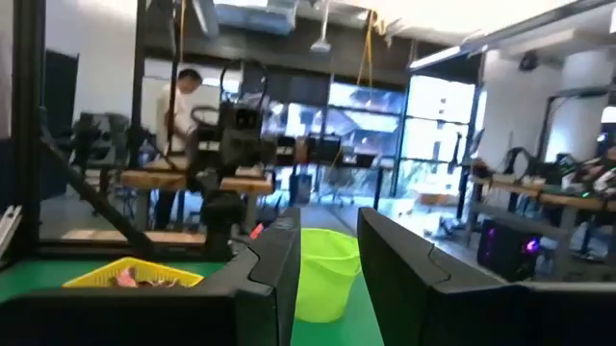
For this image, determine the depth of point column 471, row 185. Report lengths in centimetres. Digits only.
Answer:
296.1
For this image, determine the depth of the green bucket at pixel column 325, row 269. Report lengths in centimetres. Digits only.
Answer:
47.9
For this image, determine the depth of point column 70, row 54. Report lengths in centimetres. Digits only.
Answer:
279.3
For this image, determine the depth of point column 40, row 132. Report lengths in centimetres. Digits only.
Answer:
58.7
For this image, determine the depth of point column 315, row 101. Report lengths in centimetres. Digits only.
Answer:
381.2
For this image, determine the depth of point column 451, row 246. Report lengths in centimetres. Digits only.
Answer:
286.7
